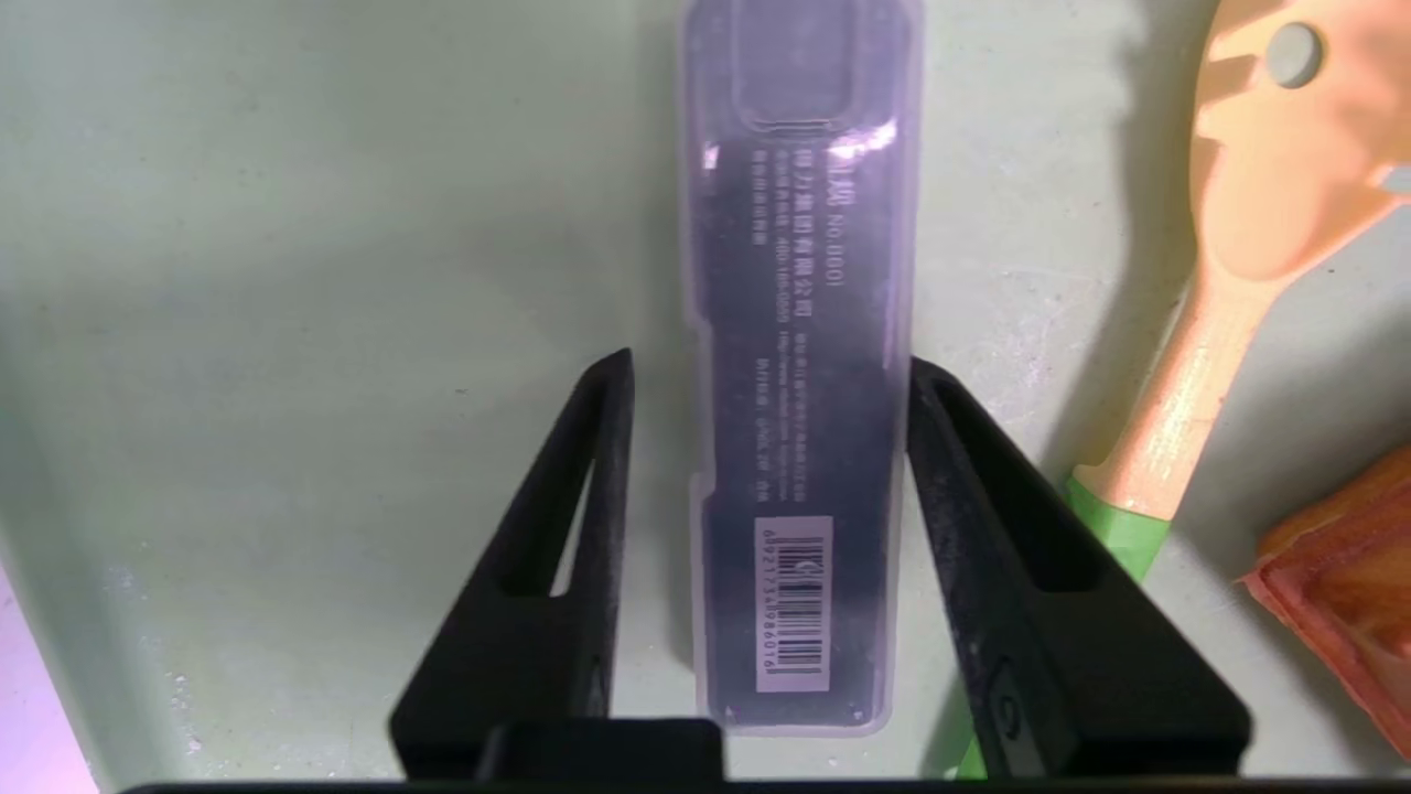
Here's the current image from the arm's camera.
1. Any idea how wide the barcode at 790,542 is? Use inches. Leave out the unit.
0.5
2. How far into the scene is the barcode at 790,542, counting from the camera? Use inches. Leave out the unit.
4.6
